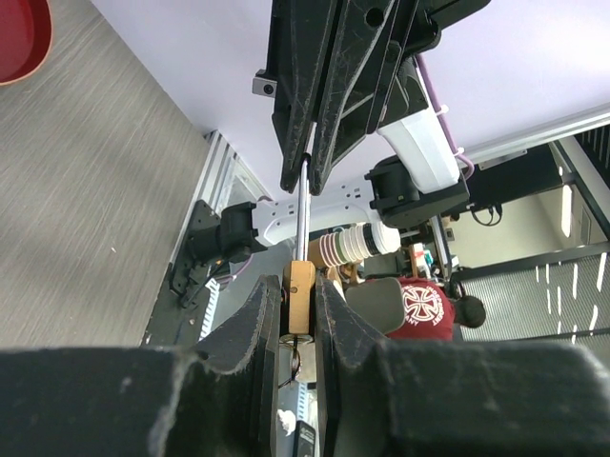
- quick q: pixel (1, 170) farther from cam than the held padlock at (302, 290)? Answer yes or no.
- yes
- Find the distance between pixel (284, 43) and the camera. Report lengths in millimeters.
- roughly 189mm
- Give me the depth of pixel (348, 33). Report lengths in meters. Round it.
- roughly 0.15m
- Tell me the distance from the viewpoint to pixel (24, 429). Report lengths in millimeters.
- roughly 29mm
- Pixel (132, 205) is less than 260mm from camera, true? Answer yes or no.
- no
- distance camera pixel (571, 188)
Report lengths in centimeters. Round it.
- roughly 446cm
